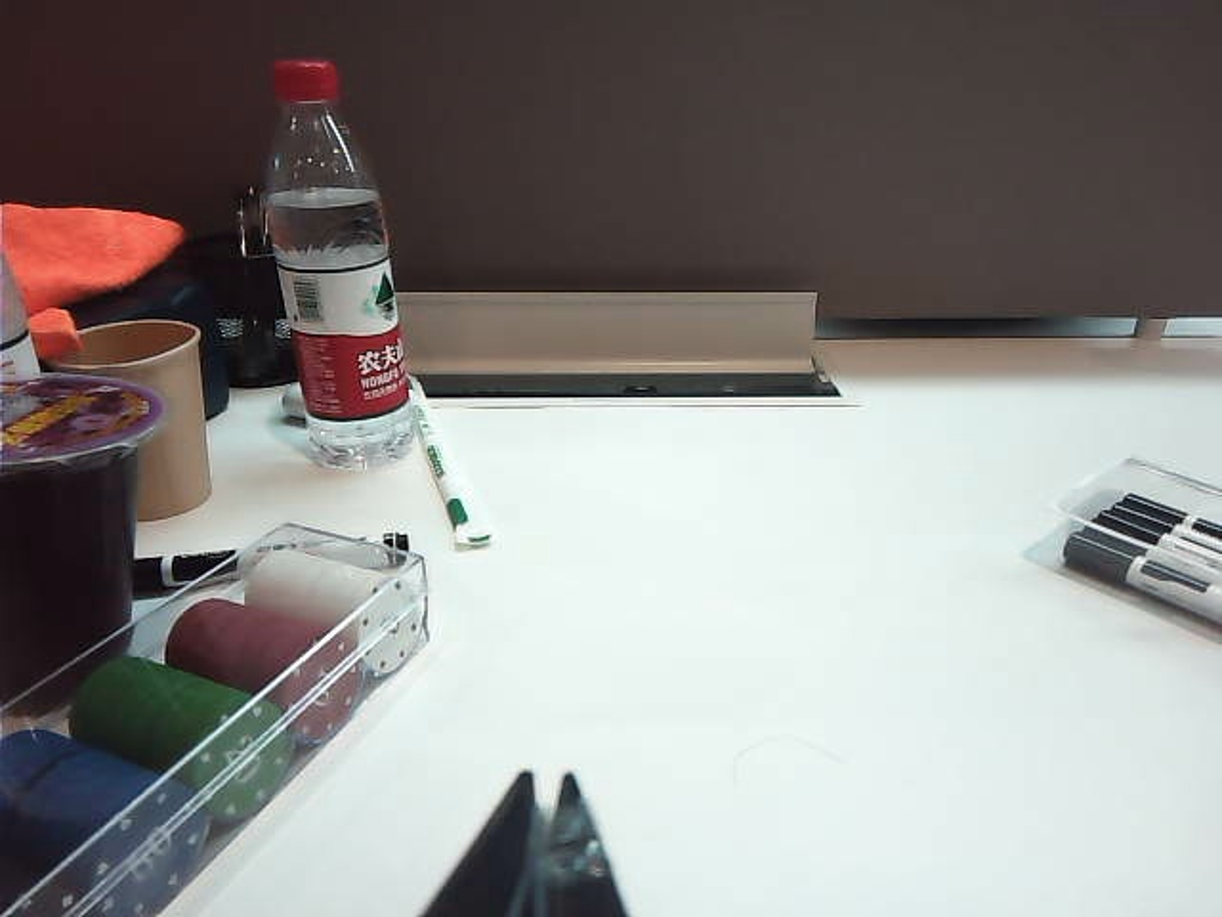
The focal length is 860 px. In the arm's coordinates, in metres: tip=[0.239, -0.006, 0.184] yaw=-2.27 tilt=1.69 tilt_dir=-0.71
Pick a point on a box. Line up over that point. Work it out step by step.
Box: at (128, 782)
Where the gripper would land: below the picture
Gap right in the picture ≈ -0.145 m
Gap up in the picture ≈ 0.133 m
Picture right, in the arm's axes = (cos(yaw), sin(yaw)) = (cos(-2.27), sin(-2.27)) = (-0.644, -0.765)
Picture up, in the arm's axes = (-sin(yaw), cos(yaw)) = (0.765, -0.644)
Move = gap right × picture right + gap up × picture up = -0.145 × (-0.644, -0.765) + 0.133 × (0.765, -0.644) = (0.195, 0.025) m
Goal = tip + move = (0.239, -0.006) + (0.195, 0.025) = (0.434, 0.019) m
Length of the move = √(0.195² + 0.025²) = 0.197 m
Already lined up (within 0.02 m)? 0.197 ≥ 0.02, so no
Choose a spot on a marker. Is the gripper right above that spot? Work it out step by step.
Marker: at (1096, 553)
Where the gripper would land: below the picture
Gap right in the picture ≈ 0.235 m
Gap up in the picture ≈ 0.308 m
Picture right, in the arm's axes = (cos(yaw), sin(yaw)) = (cos(-2.27), sin(-2.27)) = (-0.644, -0.765)
Picture up, in the arm's axes = (-sin(yaw), cos(yaw)) = (0.765, -0.644)
Move = gap right × picture right + gap up × picture up = 0.235 × (-0.644, -0.765) + 0.308 × (0.765, -0.644) = (0.084, -0.378) m
Goal = tip + move = (0.239, -0.006) + (0.084, -0.378) = (0.323, -0.384) m
Length of the move = √(0.084² + (-0.378)²) = 0.387 m
Lined up (within 0.02 m)? 0.387 ≥ 0.02, so no
